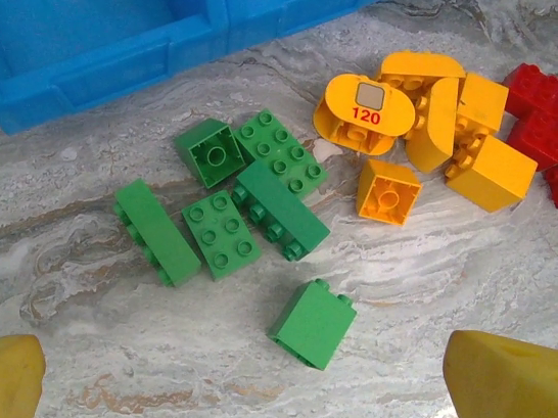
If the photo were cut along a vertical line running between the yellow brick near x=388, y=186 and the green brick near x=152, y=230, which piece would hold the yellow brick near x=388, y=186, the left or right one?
Right.
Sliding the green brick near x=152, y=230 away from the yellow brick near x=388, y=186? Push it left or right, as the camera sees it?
Left.
